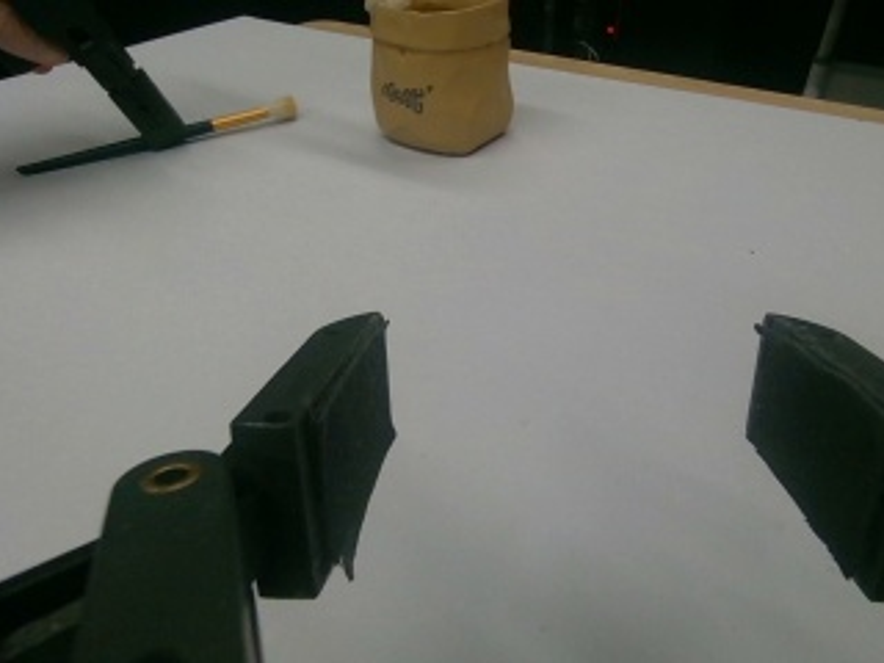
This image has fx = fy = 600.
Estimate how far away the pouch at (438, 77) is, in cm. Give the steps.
True size: about 7.9 cm
Endpoints: (371, 80), (509, 74)
Size in pixels = sqrt((509 - 371)^2 + (80 - 74)^2) = 138 px
Distance from the camera = focal length * true size / size in pixels = 600 * 7.9 / 138 = 34.3 cm
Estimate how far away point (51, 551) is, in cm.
16.2
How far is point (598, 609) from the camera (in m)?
0.146
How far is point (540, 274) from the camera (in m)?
0.256
